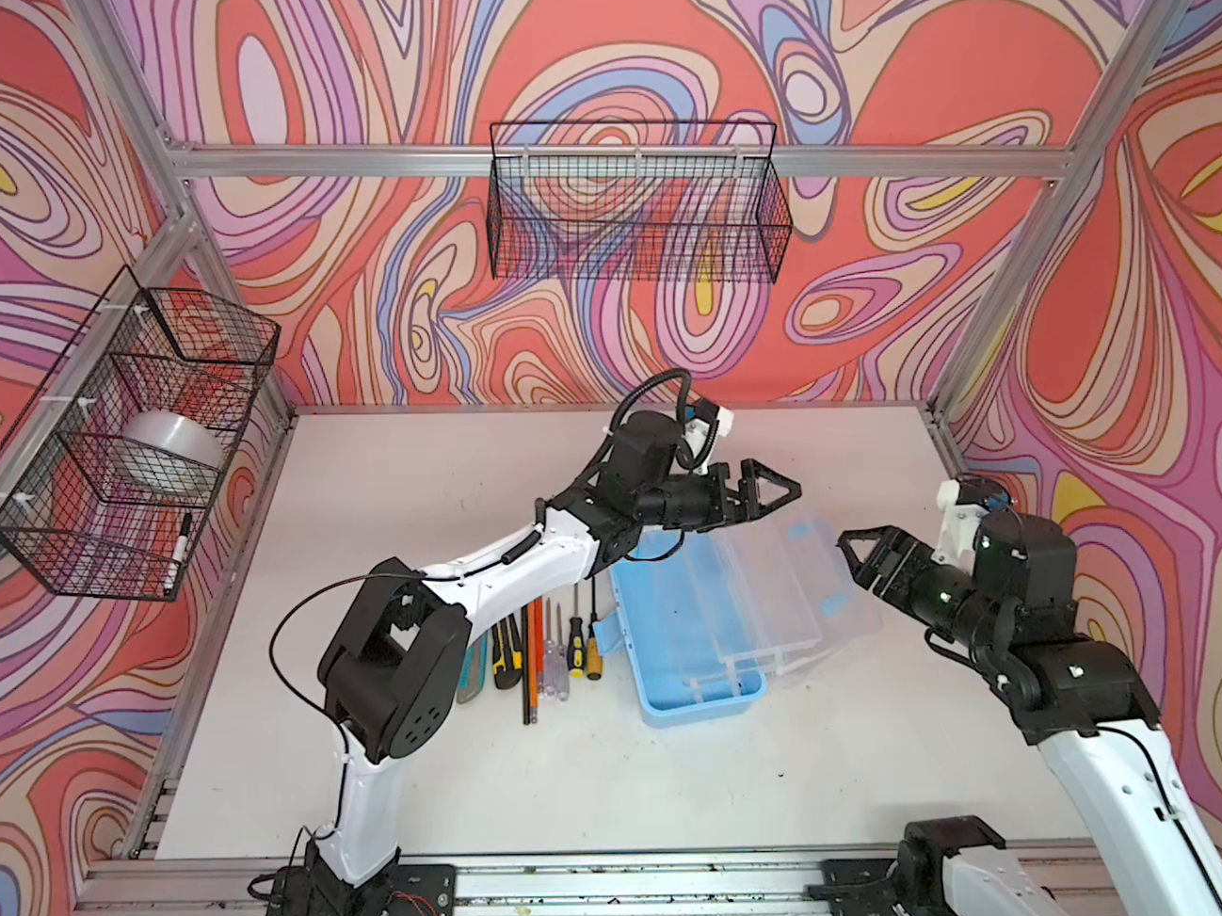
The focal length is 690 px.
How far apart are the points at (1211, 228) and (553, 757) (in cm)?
94.8
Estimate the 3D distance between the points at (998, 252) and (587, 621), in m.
0.839
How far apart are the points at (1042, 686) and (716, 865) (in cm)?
44.6
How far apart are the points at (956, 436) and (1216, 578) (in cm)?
55.3
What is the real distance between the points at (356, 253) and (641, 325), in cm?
46.4
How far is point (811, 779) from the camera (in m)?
0.837
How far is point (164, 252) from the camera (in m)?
0.893
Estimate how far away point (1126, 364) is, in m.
0.852
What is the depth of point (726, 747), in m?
0.857
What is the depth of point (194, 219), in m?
0.962
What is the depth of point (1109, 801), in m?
0.451
